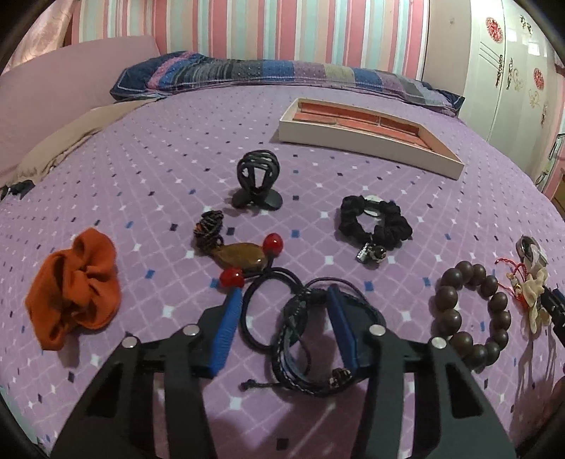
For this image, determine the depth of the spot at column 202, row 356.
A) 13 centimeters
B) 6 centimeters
B
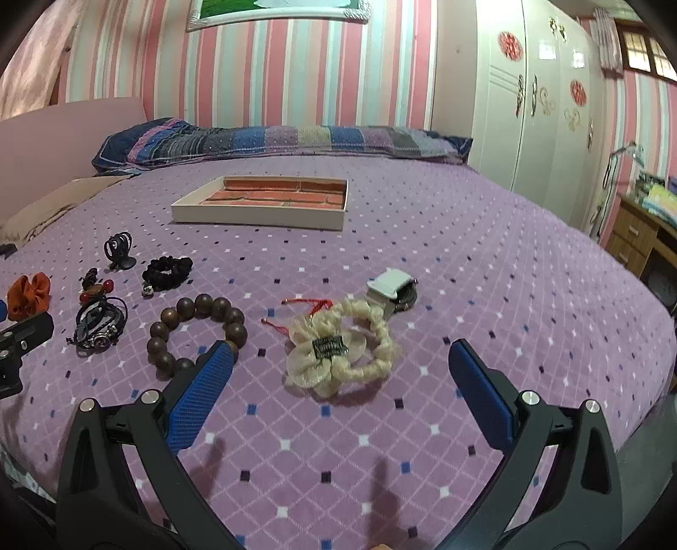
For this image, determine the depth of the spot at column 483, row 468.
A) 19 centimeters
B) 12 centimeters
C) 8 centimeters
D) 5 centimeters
B
